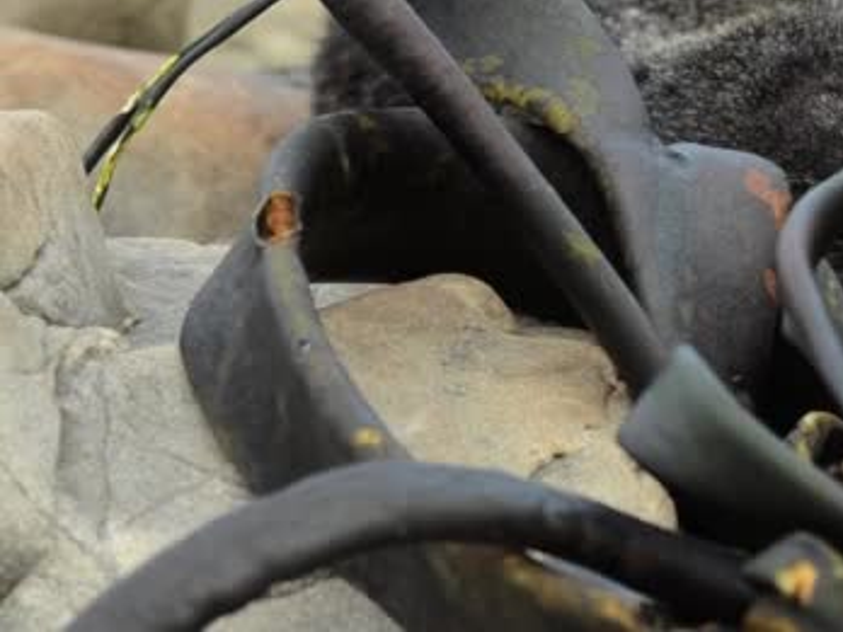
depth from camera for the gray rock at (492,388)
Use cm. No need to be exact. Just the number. 147
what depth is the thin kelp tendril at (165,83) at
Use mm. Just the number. 1692
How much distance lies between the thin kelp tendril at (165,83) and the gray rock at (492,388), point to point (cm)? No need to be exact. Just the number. 33
